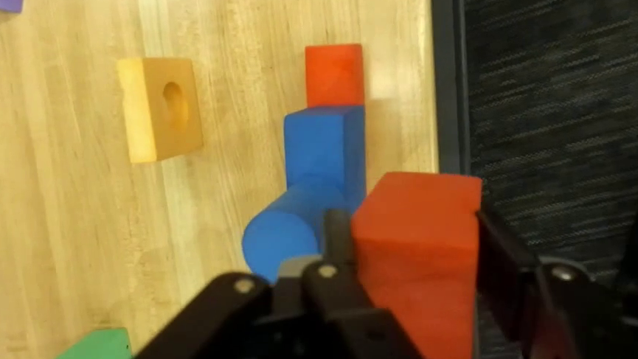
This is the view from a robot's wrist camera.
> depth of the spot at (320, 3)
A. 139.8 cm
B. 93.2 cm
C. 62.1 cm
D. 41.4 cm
D. 41.4 cm
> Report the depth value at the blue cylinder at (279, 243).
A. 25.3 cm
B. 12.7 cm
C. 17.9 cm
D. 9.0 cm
A. 25.3 cm
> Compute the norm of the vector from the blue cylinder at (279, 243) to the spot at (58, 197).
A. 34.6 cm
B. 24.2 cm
A. 34.6 cm
